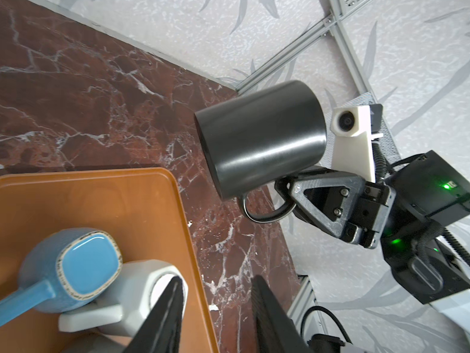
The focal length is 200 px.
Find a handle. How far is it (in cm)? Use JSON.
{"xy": [26, 298], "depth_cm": 16.6}
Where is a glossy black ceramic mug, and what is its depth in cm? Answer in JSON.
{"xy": [263, 131], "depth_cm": 16.4}
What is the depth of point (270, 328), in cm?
6.4
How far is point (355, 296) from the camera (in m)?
0.66
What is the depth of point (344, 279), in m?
0.68
